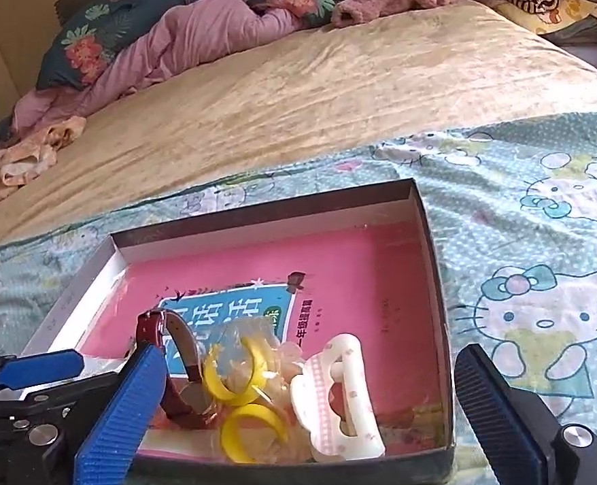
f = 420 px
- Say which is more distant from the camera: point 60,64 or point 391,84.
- point 60,64
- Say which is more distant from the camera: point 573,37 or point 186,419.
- point 573,37
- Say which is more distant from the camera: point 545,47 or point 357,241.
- point 545,47
